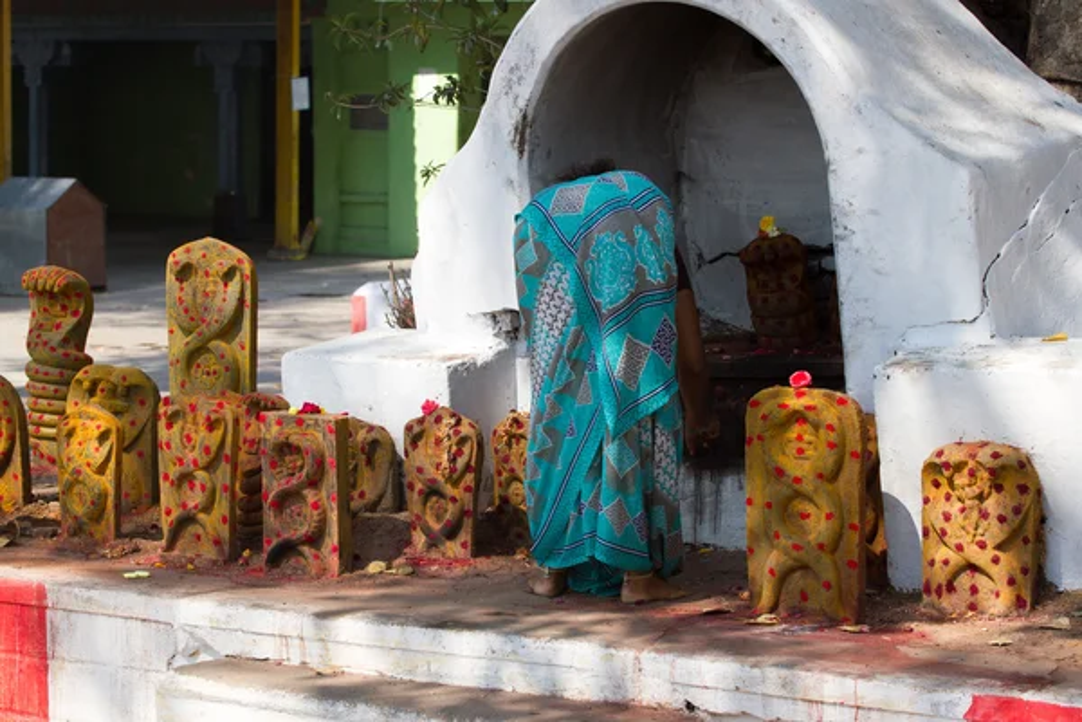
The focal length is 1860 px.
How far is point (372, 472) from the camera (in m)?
6.383
